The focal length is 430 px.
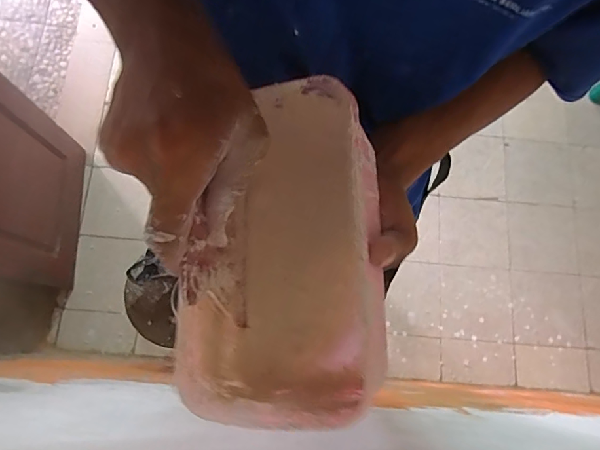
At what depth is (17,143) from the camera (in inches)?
57.00

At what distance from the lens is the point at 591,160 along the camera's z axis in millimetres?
1964

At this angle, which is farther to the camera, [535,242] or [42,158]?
[535,242]

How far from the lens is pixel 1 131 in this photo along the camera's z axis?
138.2cm

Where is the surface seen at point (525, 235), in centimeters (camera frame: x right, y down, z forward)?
(95.4, 4.4, 182.8)

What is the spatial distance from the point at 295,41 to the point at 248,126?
4.65 inches

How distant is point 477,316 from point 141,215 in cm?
148.2

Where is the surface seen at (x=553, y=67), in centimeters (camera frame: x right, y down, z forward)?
(20.6, -12.8, 35.0)

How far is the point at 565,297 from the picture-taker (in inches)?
69.17

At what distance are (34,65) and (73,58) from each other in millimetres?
232

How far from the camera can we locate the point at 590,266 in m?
1.783

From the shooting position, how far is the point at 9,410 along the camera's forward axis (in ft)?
1.993

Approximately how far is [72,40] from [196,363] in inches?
88.22

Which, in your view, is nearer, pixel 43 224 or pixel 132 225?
pixel 43 224

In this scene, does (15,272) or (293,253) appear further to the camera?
(15,272)

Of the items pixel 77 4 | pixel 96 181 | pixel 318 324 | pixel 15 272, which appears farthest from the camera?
pixel 77 4

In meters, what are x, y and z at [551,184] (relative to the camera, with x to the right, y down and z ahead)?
(1.127, -0.183, 1.939)

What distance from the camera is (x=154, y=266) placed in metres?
1.191

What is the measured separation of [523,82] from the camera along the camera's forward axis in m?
0.361

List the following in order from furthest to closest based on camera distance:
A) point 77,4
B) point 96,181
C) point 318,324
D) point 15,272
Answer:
point 77,4
point 96,181
point 15,272
point 318,324

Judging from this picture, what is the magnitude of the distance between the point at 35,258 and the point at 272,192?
1.534 metres

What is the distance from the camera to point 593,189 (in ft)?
6.273

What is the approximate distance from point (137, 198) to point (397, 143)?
1.557 meters
